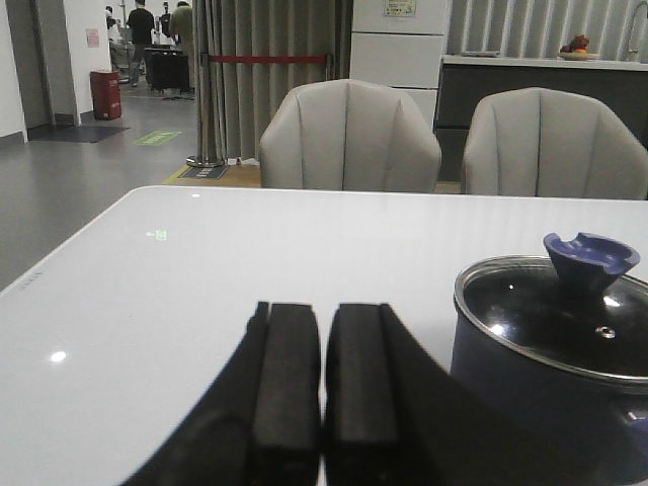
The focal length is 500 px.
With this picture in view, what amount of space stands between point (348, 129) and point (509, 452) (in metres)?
1.33

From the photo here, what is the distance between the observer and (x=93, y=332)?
0.47 m

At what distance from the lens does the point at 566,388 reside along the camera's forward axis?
0.30 m

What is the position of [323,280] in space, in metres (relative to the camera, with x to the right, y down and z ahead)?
(-0.002, 0.071, 0.586)

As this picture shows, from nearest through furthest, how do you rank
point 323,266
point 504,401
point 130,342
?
point 504,401, point 130,342, point 323,266

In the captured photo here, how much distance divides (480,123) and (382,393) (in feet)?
4.26

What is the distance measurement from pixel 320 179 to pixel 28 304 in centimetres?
92.2

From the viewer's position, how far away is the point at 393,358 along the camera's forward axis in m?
0.09

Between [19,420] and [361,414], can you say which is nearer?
[361,414]

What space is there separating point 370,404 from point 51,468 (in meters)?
0.33

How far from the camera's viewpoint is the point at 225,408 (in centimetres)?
7.6

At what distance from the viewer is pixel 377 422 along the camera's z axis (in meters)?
0.08

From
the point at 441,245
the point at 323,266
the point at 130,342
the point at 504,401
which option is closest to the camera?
the point at 504,401

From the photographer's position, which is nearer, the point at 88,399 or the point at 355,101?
the point at 88,399

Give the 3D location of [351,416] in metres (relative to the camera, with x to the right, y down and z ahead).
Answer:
(0.004, 0.032, 0.081)

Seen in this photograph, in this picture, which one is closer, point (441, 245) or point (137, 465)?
point (137, 465)

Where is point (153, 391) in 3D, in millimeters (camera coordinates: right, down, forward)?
(-136, 136, 397)

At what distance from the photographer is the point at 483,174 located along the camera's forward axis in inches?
49.53

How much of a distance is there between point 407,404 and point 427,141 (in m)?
1.25

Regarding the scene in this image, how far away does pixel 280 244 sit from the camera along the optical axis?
68.1 centimetres

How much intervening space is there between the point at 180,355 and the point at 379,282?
244 mm

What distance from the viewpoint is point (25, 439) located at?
1.136 feet

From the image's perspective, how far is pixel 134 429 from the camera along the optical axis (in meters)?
0.36
